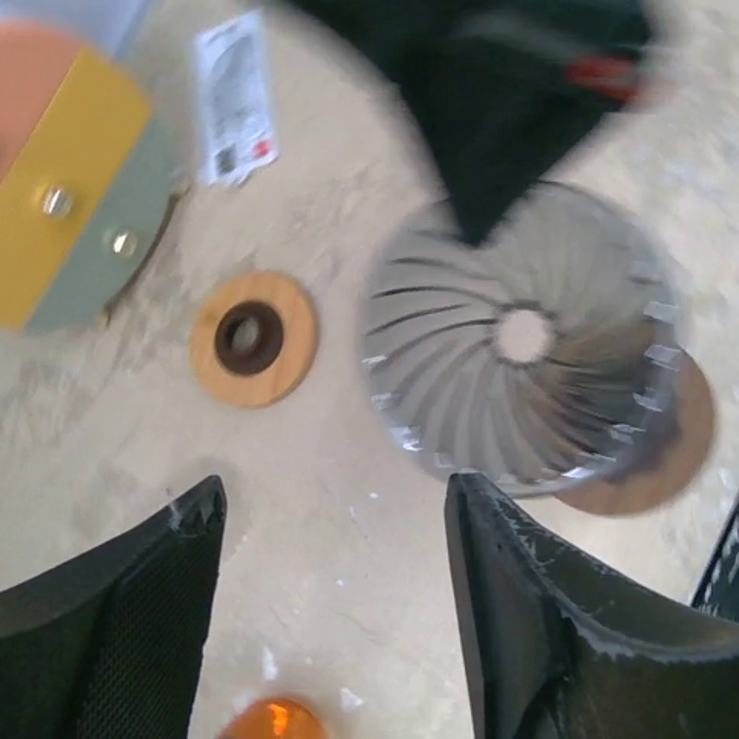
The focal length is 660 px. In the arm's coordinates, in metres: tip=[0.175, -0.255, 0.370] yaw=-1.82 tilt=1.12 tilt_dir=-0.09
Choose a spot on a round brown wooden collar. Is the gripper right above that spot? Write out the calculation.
Round brown wooden collar: at (256, 322)
Going straight down, the gripper lands at: (525, 535)
Offset right in the image ≈ -0.217 m
Offset up in the image ≈ 0.179 m
Image right, in the arm's axes = (cos(yaw), sin(yaw)) = (cos(-1.82), sin(-1.82)) = (-0.247, -0.969)
Image up, in the arm's axes = (-sin(yaw), cos(yaw)) = (0.969, -0.247)
Move = offset right × image right + offset up × image up = -0.217 × (-0.247, -0.969) + 0.179 × (0.969, -0.247) = (0.227, 0.166) m
New position = tip + move = (0.175, -0.255) + (0.227, 0.166) = (0.402, -0.089) m
Length of the move = √(0.227² + 0.166²) = 0.281 m
Lined up (within 0.02 m)? 0.281 ≥ 0.02, so no
